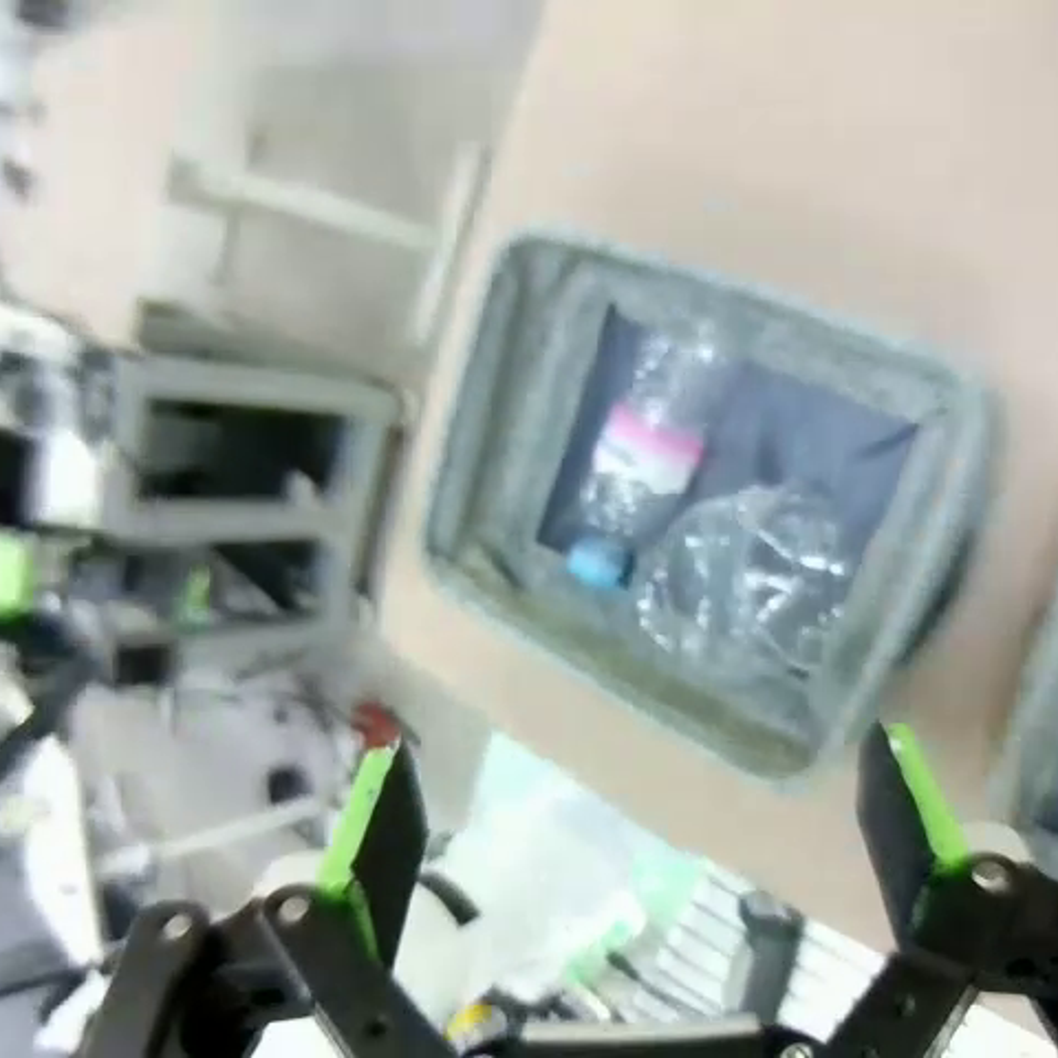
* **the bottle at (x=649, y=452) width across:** 5.8 cm
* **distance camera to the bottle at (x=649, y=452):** 44.5 cm
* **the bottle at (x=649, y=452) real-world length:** 17.0 cm
